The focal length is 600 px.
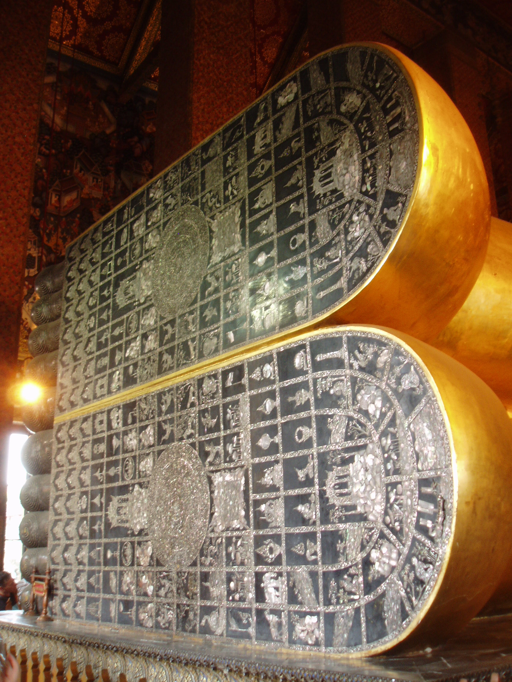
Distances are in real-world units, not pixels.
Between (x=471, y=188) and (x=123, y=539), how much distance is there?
2583mm

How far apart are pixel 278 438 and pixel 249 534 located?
43 cm

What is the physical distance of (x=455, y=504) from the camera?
1790mm

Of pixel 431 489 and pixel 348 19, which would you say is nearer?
pixel 431 489

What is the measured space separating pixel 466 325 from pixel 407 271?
0.58 metres

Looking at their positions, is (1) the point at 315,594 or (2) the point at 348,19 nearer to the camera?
(1) the point at 315,594

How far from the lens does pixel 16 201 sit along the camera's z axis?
5.34 meters

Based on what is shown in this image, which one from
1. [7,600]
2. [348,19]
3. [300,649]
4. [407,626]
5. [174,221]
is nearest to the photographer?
[407,626]

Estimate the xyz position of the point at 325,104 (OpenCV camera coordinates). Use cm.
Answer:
(32, -108, 274)

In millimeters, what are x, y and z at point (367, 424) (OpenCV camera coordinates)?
(399, 298, 2148)

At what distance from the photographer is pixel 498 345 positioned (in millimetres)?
2766

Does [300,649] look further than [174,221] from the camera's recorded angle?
No

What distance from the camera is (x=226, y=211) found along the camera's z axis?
3186 millimetres

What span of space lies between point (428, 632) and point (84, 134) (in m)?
9.45

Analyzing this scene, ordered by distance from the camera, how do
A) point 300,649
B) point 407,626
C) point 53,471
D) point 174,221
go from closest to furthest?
point 407,626 → point 300,649 → point 174,221 → point 53,471

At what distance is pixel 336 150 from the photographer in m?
2.61

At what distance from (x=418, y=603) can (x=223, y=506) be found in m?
1.08

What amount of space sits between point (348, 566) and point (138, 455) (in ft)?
5.61

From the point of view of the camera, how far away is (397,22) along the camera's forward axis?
24.9ft

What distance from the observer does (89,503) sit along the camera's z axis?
3822mm

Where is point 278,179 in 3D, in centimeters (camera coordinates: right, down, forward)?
(11, -78, 289)

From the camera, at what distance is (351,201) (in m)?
2.47

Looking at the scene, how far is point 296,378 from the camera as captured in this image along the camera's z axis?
2.49 m
